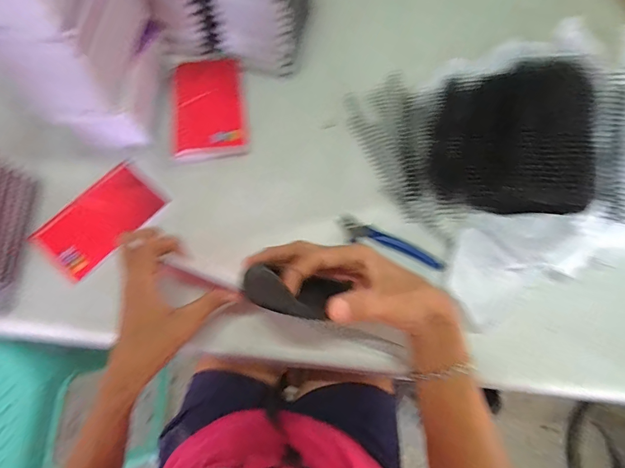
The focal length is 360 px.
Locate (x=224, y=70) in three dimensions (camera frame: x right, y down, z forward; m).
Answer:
(-0.114, -0.211, 0.465)

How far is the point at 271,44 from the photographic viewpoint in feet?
1.420

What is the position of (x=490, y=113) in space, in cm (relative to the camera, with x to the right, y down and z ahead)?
(21.3, -14.5, 43.4)

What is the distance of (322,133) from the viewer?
0.455 metres

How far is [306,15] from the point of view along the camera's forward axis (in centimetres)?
49.5

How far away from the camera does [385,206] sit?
0.433 meters

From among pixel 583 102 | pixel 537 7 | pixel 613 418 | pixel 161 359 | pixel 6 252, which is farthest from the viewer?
pixel 613 418

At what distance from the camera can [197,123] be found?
0.431 metres

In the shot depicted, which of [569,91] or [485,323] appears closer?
[485,323]

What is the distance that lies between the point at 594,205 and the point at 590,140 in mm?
80

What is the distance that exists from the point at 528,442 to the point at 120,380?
1.186 m

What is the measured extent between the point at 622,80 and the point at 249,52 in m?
0.430

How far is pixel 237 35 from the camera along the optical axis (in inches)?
17.31

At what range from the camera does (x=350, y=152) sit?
45.0cm

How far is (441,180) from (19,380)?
27.57 inches

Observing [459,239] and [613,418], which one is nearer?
[459,239]

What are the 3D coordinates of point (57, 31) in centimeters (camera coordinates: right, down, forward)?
(-18.7, -14.9, 26.6)

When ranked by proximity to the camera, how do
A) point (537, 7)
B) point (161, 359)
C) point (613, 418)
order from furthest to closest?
point (613, 418) > point (537, 7) > point (161, 359)

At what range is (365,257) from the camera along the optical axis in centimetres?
29.3

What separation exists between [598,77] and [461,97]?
142mm

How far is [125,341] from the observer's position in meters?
0.316

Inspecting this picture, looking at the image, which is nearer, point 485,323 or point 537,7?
point 485,323

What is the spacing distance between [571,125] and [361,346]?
347 mm
